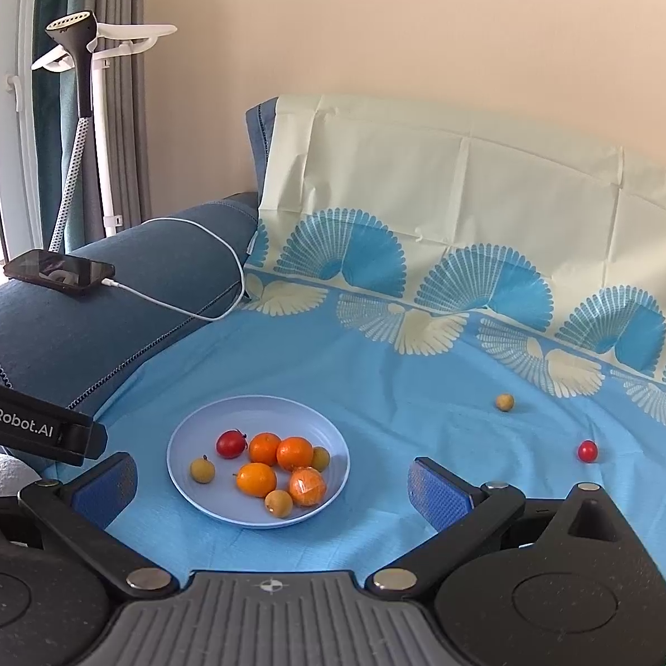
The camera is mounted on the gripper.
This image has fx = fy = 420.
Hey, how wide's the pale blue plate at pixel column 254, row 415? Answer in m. 0.195 m wide.
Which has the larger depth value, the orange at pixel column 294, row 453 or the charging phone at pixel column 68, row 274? I'd go with the charging phone.
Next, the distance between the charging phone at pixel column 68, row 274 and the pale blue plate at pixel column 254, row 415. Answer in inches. Around 11.8 in.
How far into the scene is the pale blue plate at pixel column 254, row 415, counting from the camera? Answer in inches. About 20.1 in from the camera.
